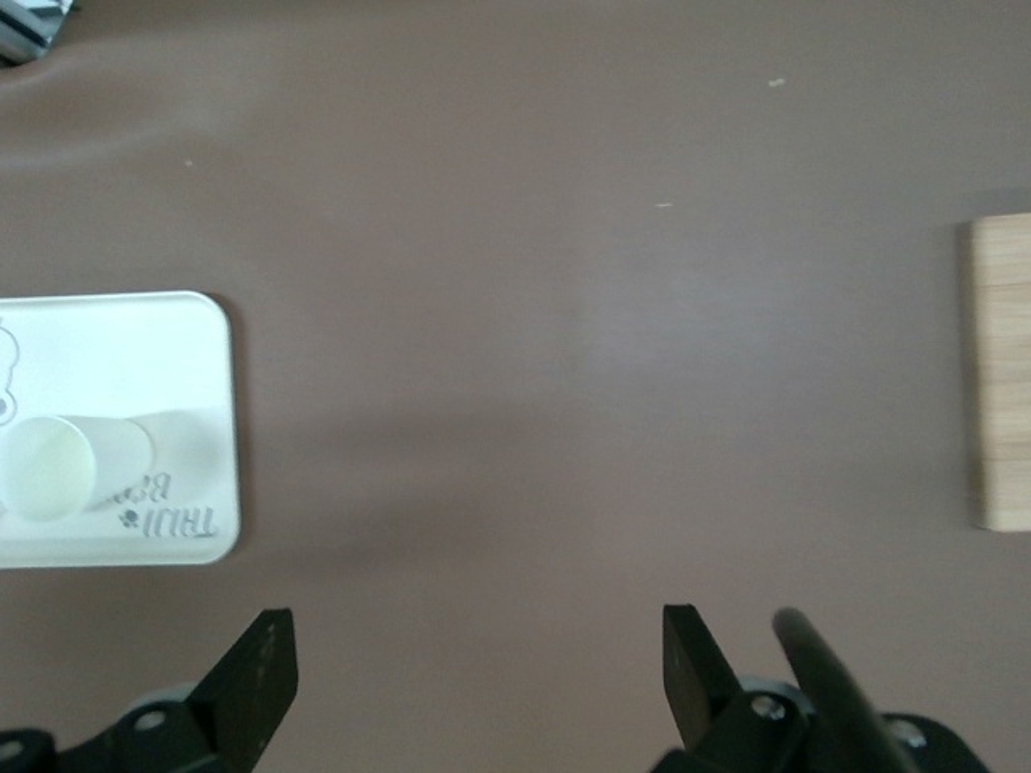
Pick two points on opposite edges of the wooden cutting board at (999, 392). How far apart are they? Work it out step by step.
Physical span ≈ 23.6 cm
Edges: (999, 216), (999, 530)
Span in pixels = 530 − 216 = 314 px
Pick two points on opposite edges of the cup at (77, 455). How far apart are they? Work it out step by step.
Physical span ≈ 6.9 cm
Edges: (77, 417), (77, 511)
Span in pixels = 511 − 417 = 94 px
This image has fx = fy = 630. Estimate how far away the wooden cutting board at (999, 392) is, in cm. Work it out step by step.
Depth = focal length × physical span ÷ span in pixels = 630 × 23.6 ÷ 314 = 47.4 cm
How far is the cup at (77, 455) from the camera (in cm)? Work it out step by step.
Depth = focal length × physical span ÷ span in pixels = 630 × 6.9 ÷ 94 = 46.2 cm
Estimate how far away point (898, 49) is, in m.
0.47
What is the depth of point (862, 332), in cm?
48.0
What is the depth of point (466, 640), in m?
0.50
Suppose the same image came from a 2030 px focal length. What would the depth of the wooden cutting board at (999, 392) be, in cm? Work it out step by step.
Depth = focal length × physical span ÷ span in pixels = 2030 × 23.6 ÷ 314 = 152.6 cm
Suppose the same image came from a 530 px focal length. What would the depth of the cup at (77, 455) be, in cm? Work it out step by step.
Depth = focal length × physical span ÷ span in pixels = 530 × 6.9 ÷ 94 = 38.9 cm
